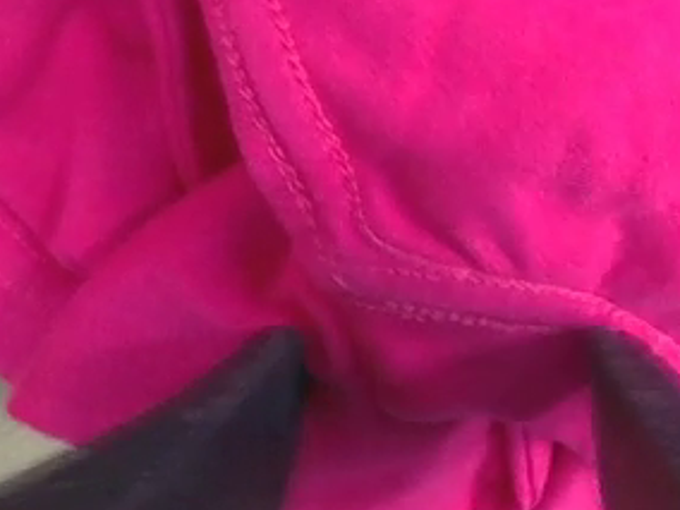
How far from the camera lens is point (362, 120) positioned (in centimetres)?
12.6

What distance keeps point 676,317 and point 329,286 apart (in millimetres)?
50

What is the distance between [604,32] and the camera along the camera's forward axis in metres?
0.118

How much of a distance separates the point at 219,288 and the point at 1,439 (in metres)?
0.069

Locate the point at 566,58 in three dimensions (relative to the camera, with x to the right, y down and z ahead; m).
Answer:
(0.029, -0.026, 0.119)

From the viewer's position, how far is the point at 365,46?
0.407 feet

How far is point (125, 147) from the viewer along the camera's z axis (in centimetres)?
16.5

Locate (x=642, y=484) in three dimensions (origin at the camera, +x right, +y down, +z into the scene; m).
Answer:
(0.031, 0.023, 0.092)

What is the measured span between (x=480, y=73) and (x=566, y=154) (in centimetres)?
1.6

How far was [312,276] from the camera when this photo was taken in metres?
0.134

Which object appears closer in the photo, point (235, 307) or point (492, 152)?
point (492, 152)

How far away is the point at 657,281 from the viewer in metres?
0.128

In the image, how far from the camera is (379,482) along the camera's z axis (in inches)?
6.09

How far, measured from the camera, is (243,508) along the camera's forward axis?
4.34 inches

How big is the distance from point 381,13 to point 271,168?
2.6 cm

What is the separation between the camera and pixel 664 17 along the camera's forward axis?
0.382 feet

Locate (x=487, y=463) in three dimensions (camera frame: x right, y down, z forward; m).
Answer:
(0.025, 0.035, 0.158)

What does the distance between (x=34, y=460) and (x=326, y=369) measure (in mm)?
78

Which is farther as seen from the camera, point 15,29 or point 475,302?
point 15,29

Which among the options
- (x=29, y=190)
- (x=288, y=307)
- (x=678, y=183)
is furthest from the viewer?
(x=29, y=190)

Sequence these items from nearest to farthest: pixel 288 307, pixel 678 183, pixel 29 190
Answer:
pixel 678 183, pixel 288 307, pixel 29 190

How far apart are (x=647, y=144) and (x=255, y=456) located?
64mm
